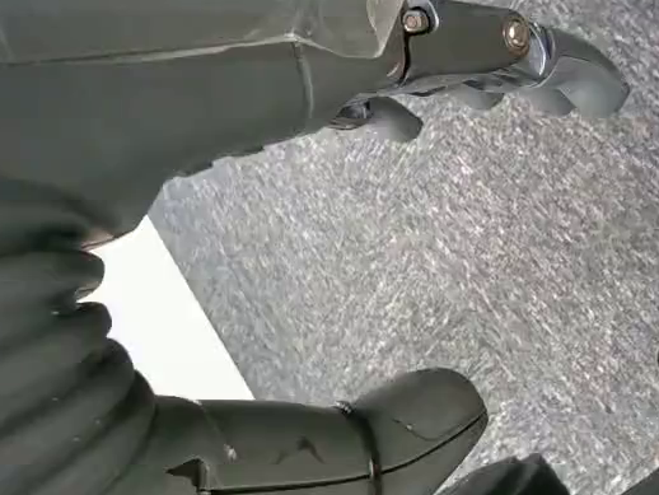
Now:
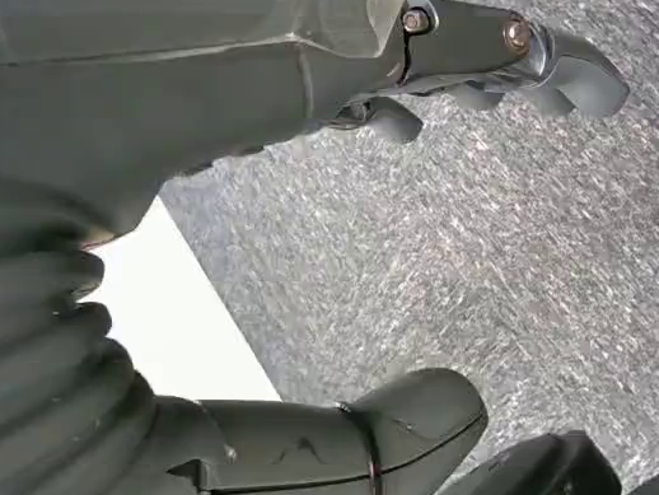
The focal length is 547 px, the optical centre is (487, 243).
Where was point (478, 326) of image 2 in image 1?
[463, 346]
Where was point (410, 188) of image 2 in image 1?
[397, 211]
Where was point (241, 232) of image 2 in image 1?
[230, 253]
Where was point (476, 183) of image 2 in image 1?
[461, 207]
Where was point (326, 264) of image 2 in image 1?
[313, 285]
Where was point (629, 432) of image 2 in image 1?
[610, 452]
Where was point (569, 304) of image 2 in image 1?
[551, 326]
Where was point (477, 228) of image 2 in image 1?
[462, 250]
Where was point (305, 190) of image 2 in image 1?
[294, 211]
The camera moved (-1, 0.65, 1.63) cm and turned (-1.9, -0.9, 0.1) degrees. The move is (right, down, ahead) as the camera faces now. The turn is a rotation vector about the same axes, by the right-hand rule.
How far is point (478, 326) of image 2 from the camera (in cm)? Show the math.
Match in image 1: (463, 346)
Lens distortion: small
With the camera's turn undone = (463, 346) rotated by (1.9, 0.9, -0.1) degrees = (472, 327)
Parallax in x = 472 - 478 = -6 px, too small to triangulate
Estimated depth ≈ 82.4 cm
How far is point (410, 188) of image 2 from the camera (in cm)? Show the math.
Match in image 1: (397, 211)
Lens distortion: small
With the camera's turn undone = (397, 211) rotated by (1.9, 0.9, -0.1) degrees = (406, 193)
Parallax in y = 193 - 188 = 5 px, too small to triangulate
Estimated depth ≈ 85.4 cm
